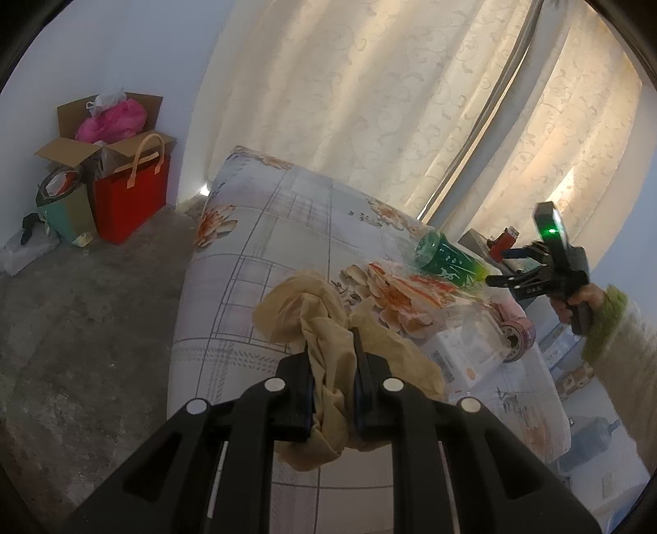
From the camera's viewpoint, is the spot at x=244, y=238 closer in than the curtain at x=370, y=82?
Yes
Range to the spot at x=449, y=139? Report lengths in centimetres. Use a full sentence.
In camera coordinates, the spot at x=449, y=139 has a depth of 93.3 cm.
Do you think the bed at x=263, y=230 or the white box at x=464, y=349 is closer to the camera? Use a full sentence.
Between the bed at x=263, y=230 and the white box at x=464, y=349, the one more in the foreground is the white box.
